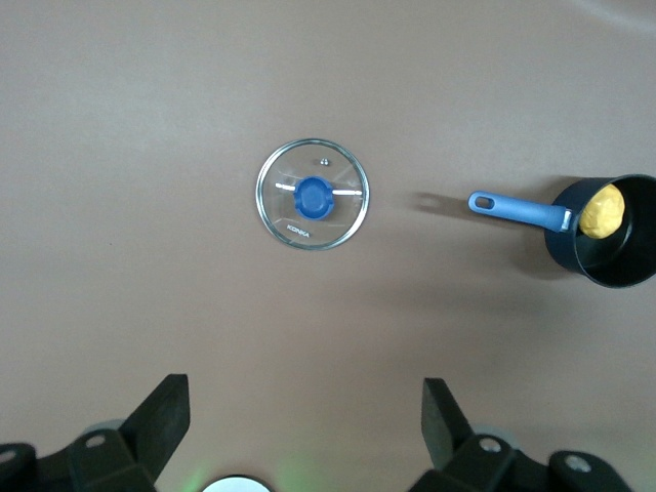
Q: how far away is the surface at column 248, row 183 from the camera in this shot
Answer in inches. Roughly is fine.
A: 24 inches.
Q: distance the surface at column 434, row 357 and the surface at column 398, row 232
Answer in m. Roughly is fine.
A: 0.23 meters.
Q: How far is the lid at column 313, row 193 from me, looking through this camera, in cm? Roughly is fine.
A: 56 centimeters.
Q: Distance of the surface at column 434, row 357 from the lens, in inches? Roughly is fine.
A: 27 inches.
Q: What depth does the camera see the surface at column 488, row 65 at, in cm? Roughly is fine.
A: 60 centimeters.
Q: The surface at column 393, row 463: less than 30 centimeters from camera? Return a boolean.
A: False
